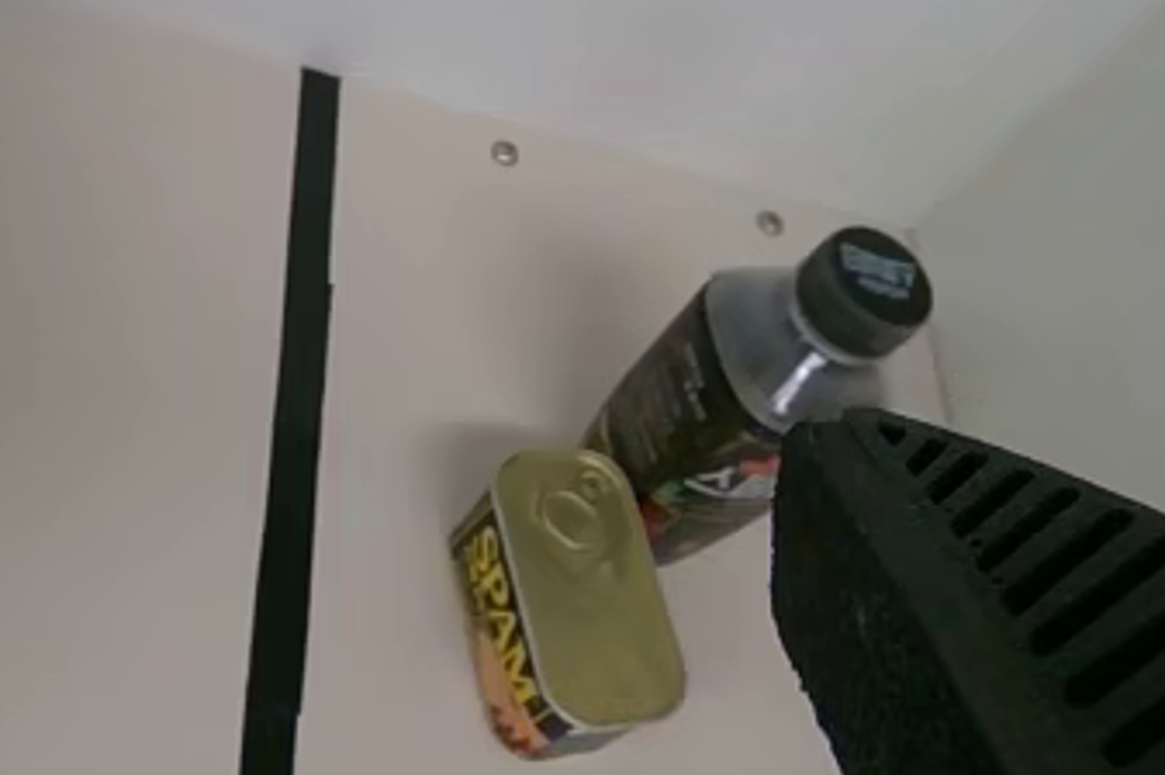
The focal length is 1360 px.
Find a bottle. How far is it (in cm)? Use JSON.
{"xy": [772, 347], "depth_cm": 43.4}
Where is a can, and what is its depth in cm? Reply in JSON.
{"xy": [572, 641], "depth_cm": 45.2}
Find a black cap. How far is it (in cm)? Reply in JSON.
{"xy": [865, 288], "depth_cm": 41.3}
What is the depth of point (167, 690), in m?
0.445
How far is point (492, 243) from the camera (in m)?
0.594
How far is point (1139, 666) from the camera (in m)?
0.082
